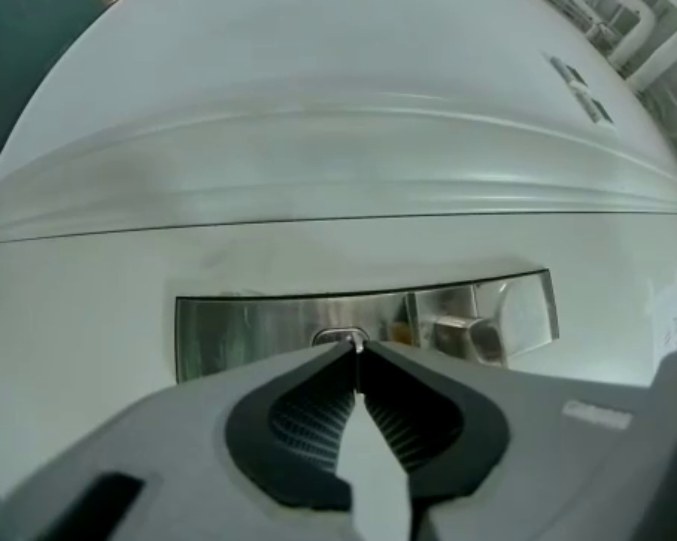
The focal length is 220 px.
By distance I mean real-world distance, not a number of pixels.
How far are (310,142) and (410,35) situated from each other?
260mm

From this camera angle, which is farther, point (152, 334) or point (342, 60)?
point (342, 60)

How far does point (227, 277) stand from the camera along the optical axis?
0.483 ft

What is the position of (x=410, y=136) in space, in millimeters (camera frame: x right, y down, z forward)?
(59, -108, 157)

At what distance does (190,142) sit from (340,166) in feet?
0.407

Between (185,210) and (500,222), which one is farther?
(500,222)

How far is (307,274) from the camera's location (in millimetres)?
152

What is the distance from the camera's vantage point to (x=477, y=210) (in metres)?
0.172

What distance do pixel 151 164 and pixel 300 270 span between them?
152mm

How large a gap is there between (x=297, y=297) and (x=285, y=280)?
0.045 feet

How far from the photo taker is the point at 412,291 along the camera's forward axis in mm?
152

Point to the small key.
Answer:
(343,337)

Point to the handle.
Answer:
[473, 337]

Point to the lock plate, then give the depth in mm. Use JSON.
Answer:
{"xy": [242, 331], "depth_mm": 142}

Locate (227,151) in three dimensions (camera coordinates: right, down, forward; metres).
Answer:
(-0.086, -0.088, 0.147)

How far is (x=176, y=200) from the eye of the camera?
147mm

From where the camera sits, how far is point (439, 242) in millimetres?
164

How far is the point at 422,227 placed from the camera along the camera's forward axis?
0.165m

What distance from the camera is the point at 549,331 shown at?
16.0cm

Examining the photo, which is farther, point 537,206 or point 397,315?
point 537,206
